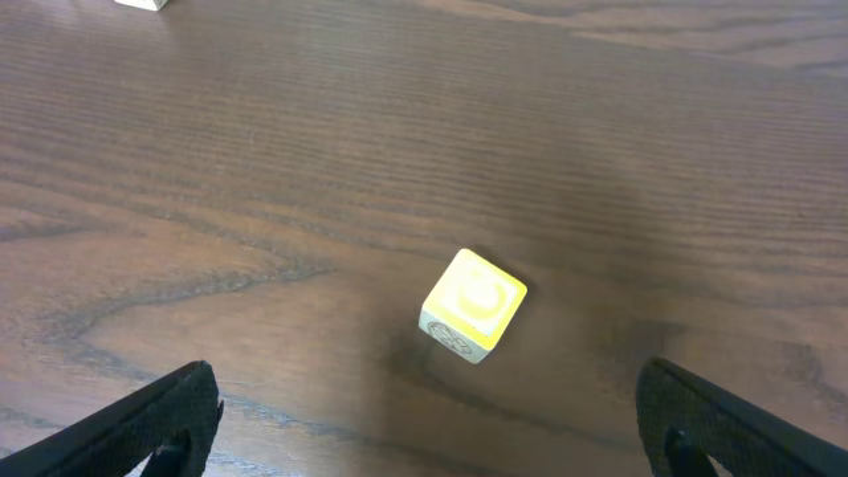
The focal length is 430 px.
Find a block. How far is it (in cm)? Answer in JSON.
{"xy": [472, 302], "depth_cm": 15.9}
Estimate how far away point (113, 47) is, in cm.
24.1
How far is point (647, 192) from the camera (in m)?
0.22
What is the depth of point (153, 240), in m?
0.19
